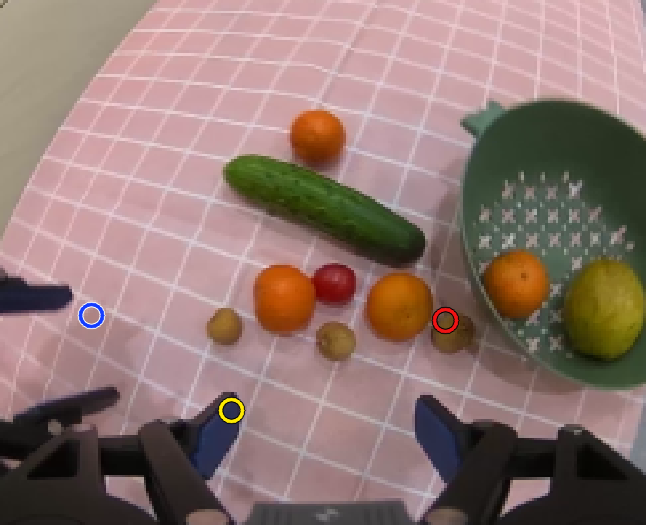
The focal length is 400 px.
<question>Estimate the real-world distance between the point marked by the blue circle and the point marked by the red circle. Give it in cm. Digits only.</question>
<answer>28</answer>
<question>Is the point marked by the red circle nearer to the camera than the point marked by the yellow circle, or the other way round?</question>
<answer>point marked by the yellow circle</answer>
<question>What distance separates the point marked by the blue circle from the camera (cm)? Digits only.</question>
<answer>31</answer>
